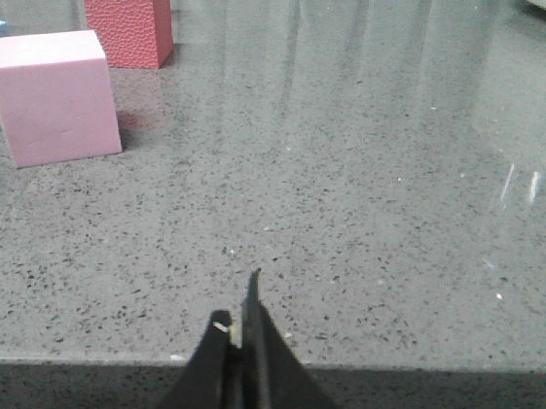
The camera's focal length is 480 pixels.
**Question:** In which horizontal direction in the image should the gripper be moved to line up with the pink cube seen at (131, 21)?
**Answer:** left

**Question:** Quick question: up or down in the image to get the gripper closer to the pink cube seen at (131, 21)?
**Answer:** up

